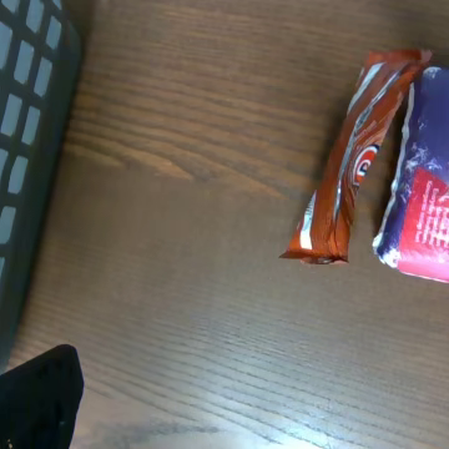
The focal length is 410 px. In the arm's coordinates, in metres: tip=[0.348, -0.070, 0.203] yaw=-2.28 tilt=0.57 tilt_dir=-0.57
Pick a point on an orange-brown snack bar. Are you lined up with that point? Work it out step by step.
Orange-brown snack bar: at (356, 157)
Spot straight below the gripper: (295, 301)
Gap right in the image ≈ 0.044 m
Gap up in the image ≈ 0.105 m
Image right, in the arm's axes = (cos(yaw), sin(yaw)) = (cos(-2.28), sin(-2.28)) = (-0.651, -0.759)
Image up, in the arm's axes = (-sin(yaw), cos(yaw)) = (0.759, -0.651)
Move = gap right × image right + gap up × image up = 0.044 × (-0.651, -0.759) + 0.105 × (0.759, -0.651) = (0.051, -0.102) m
Target = tip + move = (0.348, -0.070) + (0.051, -0.102) = (0.399, -0.172) m
Distance to move = √(0.051² + (-0.102)²) = 0.114 m
Lined up (within 0.02 m)? 0.114 ≥ 0.02, so no
